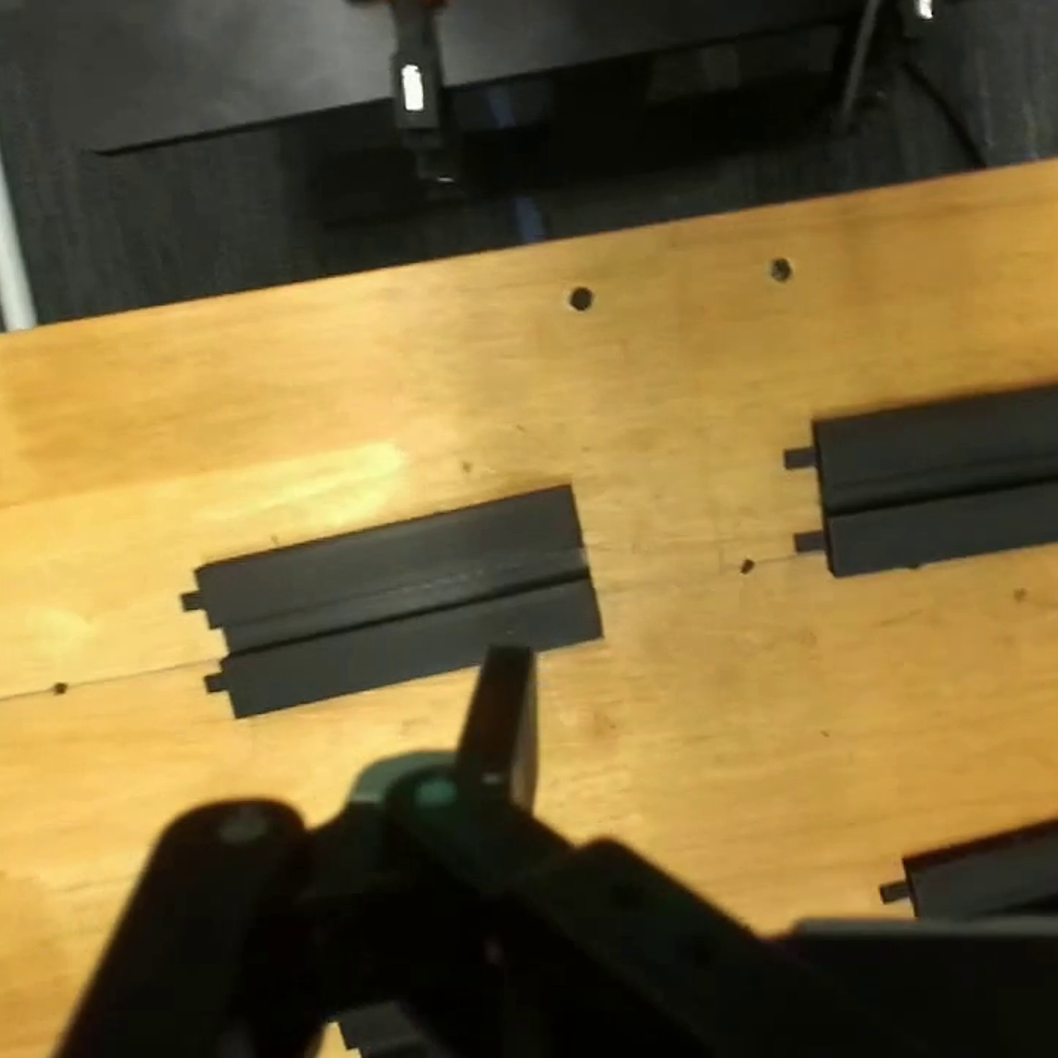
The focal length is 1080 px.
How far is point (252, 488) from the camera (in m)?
0.439
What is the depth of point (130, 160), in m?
1.292
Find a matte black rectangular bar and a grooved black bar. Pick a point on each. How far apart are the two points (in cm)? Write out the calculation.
Matte black rectangular bar: at (898, 538), depth: about 43.9 cm
Grooved black bar: at (1004, 438), depth: about 43.5 cm
Offset in the image plane: about 5.8 cm
Depth offset = 43.9 - 43.5 = 0.4 cm
Distance = sqrt(offset in the image plane^2 + depth offset^2) = sqrt(5.8^2 + 0.4^2) = 5.8 cm
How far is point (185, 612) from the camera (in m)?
0.444
